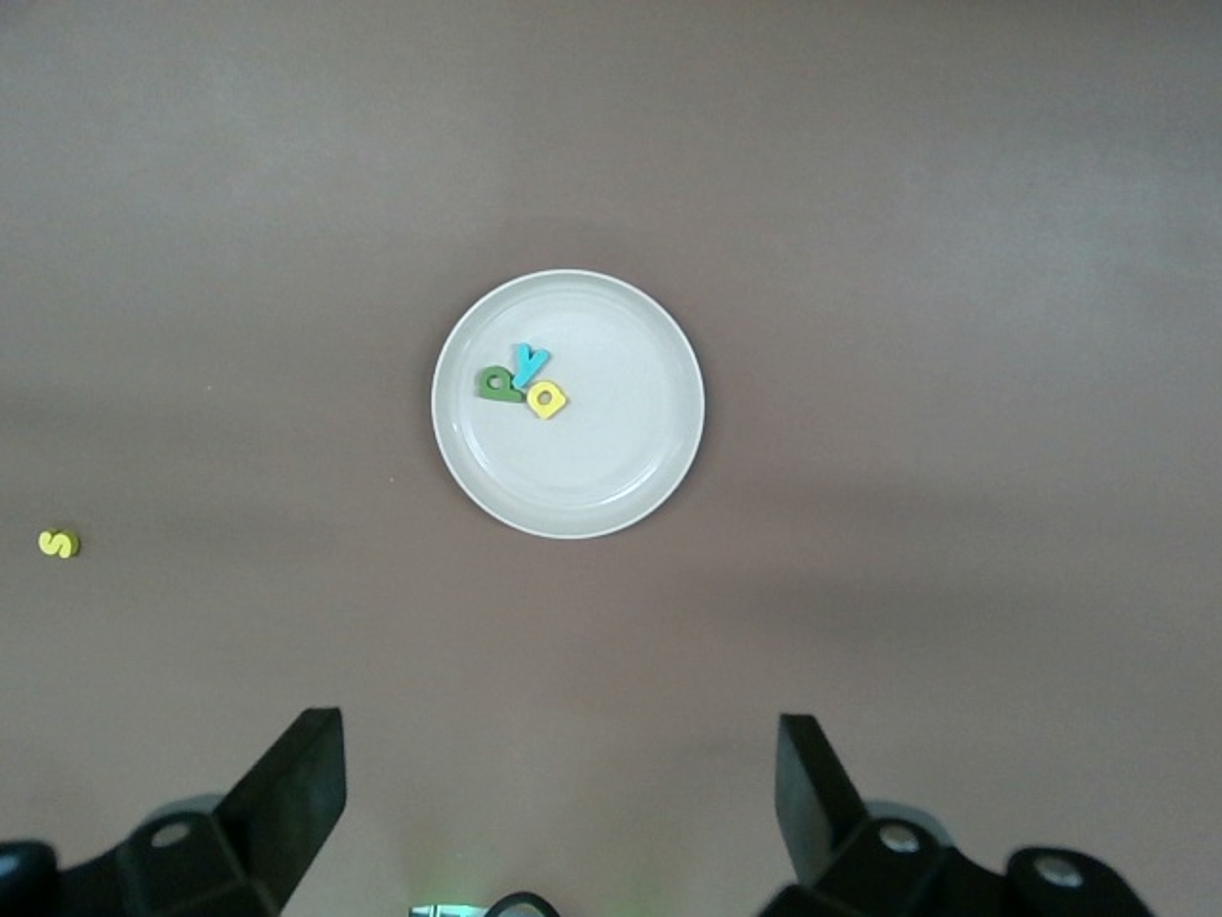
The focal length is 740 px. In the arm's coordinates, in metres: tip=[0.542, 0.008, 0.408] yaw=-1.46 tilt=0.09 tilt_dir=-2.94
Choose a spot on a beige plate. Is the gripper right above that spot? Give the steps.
Beige plate: at (615, 442)
Where the gripper would land: (591, 431)
Gap right in the image: about 0.019 m
Gap up in the image: about -0.009 m
Image right, in the arm's axes = (cos(yaw), sin(yaw)) = (cos(-1.46), sin(-1.46)) = (0.111, -0.994)
Image up, in the arm's axes = (-sin(yaw), cos(yaw)) = (0.994, 0.111)
Move = gap right * image right + gap up * image up = 0.019 * (0.111, -0.994) + (-0.009) * (0.994, 0.111) = (-0.007, -0.020) m
Target = tip + move = (0.542, 0.008) + (-0.007, -0.020) = (0.535, -0.012) m
Distance to move = sqrt((-0.007)^2 + (-0.020)^2) = 0.021 m
Lined up (within 0.02 m)? 0.021 >= 0.02, so no
